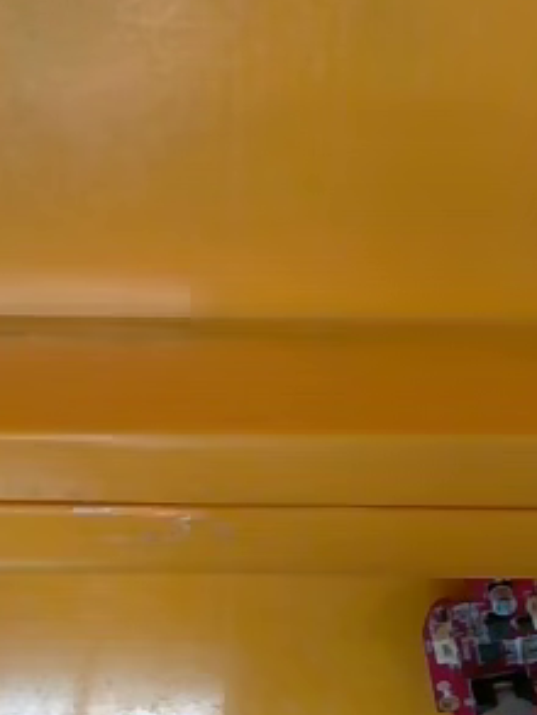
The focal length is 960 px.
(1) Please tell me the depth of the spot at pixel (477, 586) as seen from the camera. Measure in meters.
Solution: 0.257
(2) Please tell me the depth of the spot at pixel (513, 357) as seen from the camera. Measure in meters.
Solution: 0.224
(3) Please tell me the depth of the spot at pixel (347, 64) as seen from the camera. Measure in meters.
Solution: 0.224
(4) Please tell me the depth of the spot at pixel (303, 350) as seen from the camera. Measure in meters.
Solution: 0.229
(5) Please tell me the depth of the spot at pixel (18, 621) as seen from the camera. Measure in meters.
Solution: 0.267
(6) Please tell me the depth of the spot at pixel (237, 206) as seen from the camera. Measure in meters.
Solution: 0.234
